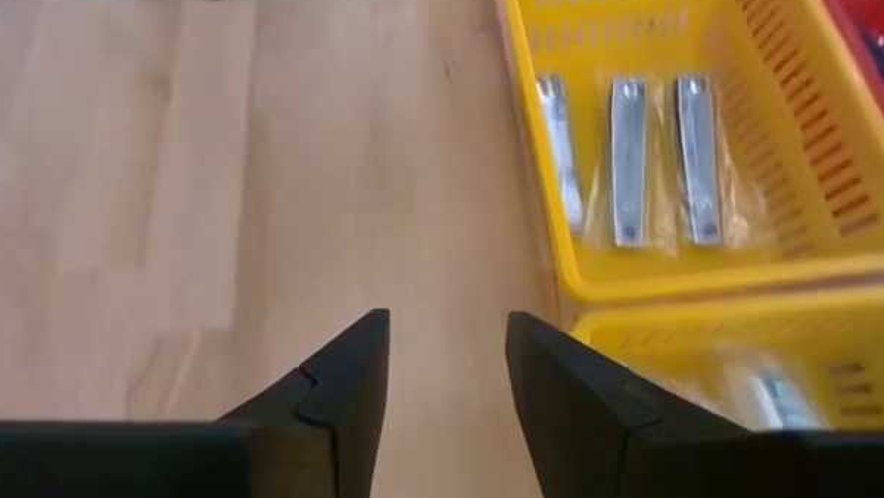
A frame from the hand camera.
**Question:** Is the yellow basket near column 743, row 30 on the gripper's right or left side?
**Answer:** right

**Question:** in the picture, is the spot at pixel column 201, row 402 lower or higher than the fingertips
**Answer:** lower

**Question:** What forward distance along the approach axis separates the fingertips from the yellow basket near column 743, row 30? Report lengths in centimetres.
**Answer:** 13.3

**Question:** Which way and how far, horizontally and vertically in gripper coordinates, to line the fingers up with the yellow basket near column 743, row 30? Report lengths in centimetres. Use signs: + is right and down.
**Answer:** [13.4, -7.1]

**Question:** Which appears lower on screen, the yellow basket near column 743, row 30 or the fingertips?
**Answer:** the fingertips

